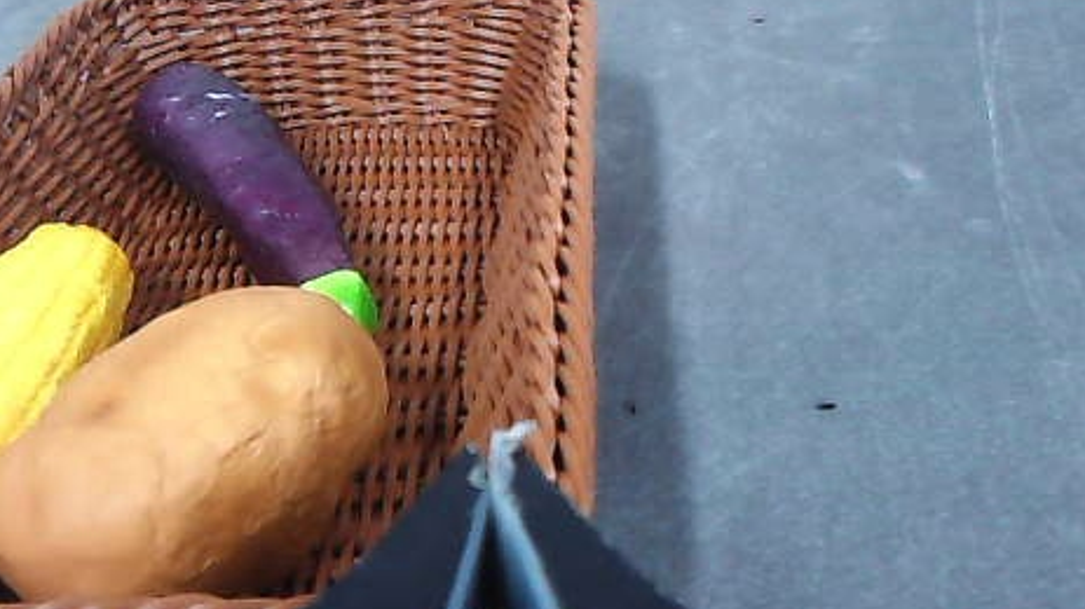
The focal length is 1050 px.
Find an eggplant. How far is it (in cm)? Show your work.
Location: (200, 127)
Endpoints: (230, 230), (303, 167)
Size in pixels = sqrt((303 - 230)^2 + (230 - 167)^2) = 96 px
Real size: about 2.9 cm
Distance = focal length * real size / size in pixels = 1050 * 2.9 / 96 = 31.7 cm
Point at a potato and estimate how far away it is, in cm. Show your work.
Location: (190, 462)
Endpoints: (10, 446), (381, 437)
Size in pixels = sqrt((381 - 10)^2 + (446 - 437)^2) = 371 px
Real size: about 7.6 cm
Distance = focal length * real size / size in pixels = 1050 * 7.6 / 371 = 21.5 cm
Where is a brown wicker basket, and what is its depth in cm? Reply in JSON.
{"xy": [430, 83], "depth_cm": 39.8}
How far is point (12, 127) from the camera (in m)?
0.334
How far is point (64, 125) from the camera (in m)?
0.355
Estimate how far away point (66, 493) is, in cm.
20.0
